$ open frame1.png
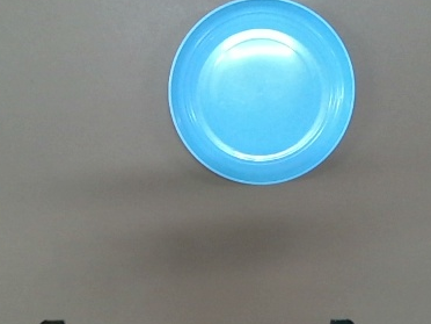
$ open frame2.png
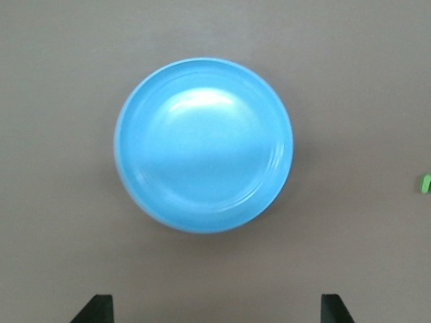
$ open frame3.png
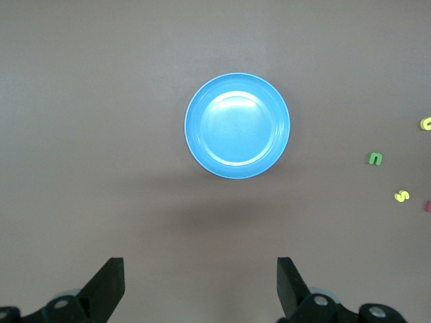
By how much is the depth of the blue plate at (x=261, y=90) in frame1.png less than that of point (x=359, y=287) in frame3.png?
8.4 cm
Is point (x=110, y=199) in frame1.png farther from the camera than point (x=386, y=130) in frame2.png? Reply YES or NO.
YES
